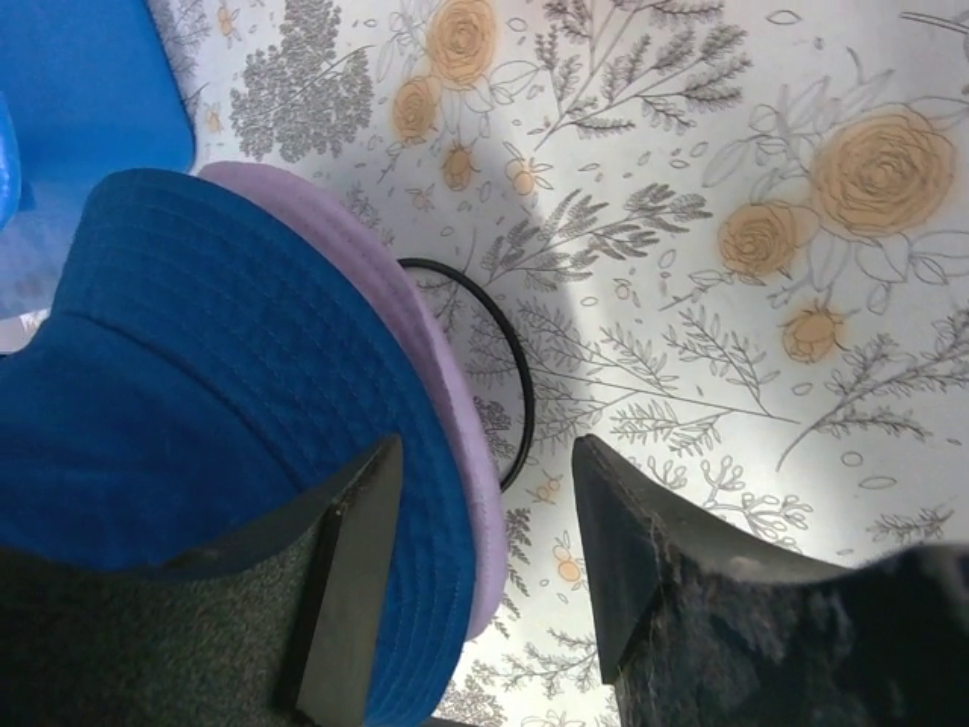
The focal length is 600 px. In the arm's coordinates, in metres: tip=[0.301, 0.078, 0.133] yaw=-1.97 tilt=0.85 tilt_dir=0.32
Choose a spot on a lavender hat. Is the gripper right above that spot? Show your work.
Lavender hat: at (300, 205)
Where the gripper would land: (668, 350)
Offset right in the image ≈ -0.085 m
Offset up in the image ≈ 0.058 m
Image right, in the arm's axes = (cos(yaw), sin(yaw)) = (cos(-1.97), sin(-1.97)) = (-0.389, -0.921)
Image up, in the arm's axes = (-sin(yaw), cos(yaw)) = (0.921, -0.389)
Move = offset right · image right + offset up · image up = -0.085 · (-0.389, -0.921) + 0.058 · (0.921, -0.389) = (0.086, 0.056) m
Goal = tip + move = (0.301, 0.078) + (0.086, 0.056) = (0.387, 0.134) m
Distance to move = √(0.086² + 0.056²) = 0.103 m
Lined up (within 0.02 m)? 0.103 ≥ 0.02, so no
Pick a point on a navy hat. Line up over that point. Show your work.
Navy hat: at (206, 370)
Where the gripper would land: (668, 350)
Offset right in the image ≈ -0.085 m
Offset up in the image ≈ 0.011 m, after correcting for the viewing angle (in raw pixels, the point is below the landing spot)
Image right, in the arm's axes = (cos(yaw), sin(yaw)) = (cos(-1.97), sin(-1.97)) = (-0.389, -0.921)
Image up, in the arm's axes = (-sin(yaw), cos(yaw)) = (0.921, -0.389)
Move = offset right · image right + offset up · image up = -0.085 · (-0.389, -0.921) + 0.011 · (0.921, -0.389) = (0.043, 0.074) m
Goal = tip + move = (0.301, 0.078) + (0.043, 0.074) = (0.344, 0.152) m
Distance to move = √(0.043² + 0.074²) = 0.086 m
Lined up before moving (within 0.02 m)? 0.086 ≥ 0.02, so no
